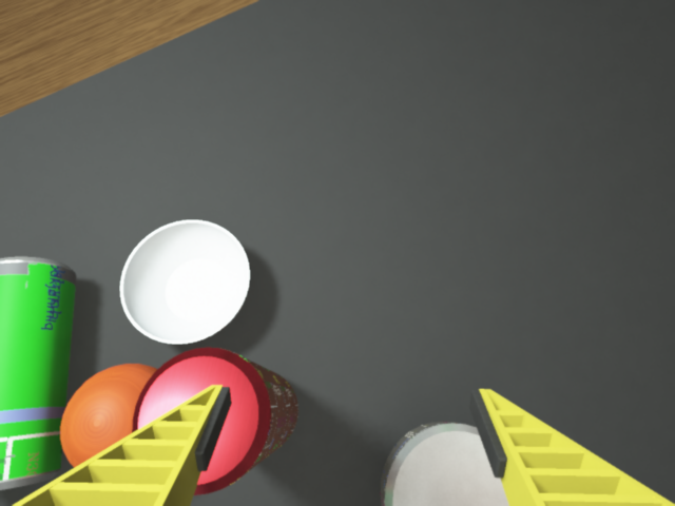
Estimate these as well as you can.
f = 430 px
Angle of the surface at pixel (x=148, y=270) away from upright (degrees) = 36
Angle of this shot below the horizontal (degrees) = 71
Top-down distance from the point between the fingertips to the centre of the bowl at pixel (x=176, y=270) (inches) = 5
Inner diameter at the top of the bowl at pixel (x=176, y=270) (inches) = 3
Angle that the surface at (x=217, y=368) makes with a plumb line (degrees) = 90
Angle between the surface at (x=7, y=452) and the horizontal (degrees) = 34
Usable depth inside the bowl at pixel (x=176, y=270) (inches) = 1
